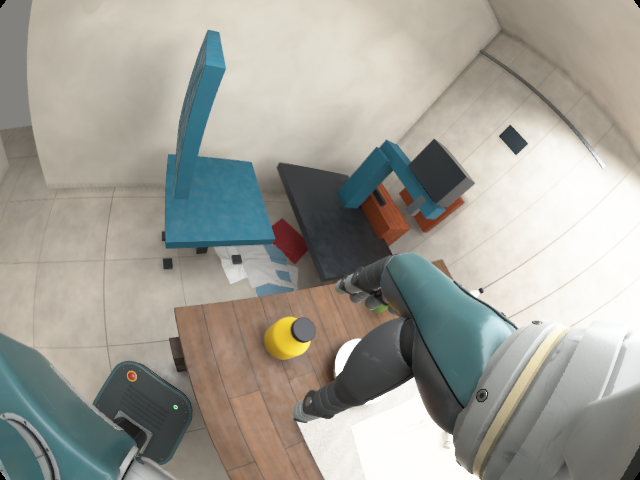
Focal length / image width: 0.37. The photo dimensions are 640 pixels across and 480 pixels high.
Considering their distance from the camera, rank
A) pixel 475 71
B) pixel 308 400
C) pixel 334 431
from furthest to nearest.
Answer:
pixel 475 71 → pixel 334 431 → pixel 308 400

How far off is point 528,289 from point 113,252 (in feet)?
8.898

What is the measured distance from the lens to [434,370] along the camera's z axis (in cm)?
6.3

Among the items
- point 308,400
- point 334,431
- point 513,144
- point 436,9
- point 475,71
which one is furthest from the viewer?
point 475,71

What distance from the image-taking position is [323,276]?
3.900 ft

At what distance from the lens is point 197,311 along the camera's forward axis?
0.562m

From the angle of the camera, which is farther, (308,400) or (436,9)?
(436,9)

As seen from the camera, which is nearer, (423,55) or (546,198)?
(546,198)

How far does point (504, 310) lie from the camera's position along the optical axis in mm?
1330

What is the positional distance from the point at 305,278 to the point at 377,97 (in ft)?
4.795

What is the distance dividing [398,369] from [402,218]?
177.9 cm

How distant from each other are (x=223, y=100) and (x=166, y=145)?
0.472m

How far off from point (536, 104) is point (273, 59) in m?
1.822

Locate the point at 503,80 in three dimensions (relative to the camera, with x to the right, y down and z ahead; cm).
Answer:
(142.9, -124.2, 116.1)

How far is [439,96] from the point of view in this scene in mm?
1640

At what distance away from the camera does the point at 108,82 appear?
0.683m

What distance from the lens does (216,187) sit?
3.539 ft

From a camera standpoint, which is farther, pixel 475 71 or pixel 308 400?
pixel 475 71

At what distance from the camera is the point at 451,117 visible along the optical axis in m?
1.591

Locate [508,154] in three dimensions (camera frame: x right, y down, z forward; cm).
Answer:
(136.6, -62.0, 126.8)

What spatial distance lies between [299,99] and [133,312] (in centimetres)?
160.5

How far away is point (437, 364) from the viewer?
0.209 ft

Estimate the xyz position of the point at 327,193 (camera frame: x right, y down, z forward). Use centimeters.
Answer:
(5.1, -31.7, 160.3)
